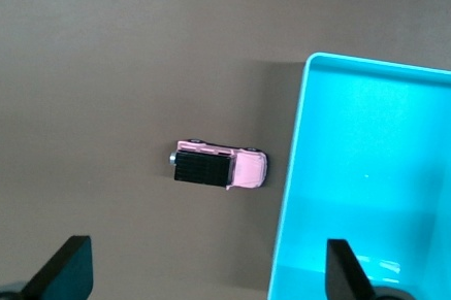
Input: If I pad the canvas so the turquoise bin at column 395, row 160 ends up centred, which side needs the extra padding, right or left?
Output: right
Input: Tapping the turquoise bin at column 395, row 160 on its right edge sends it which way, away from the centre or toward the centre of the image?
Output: toward the centre
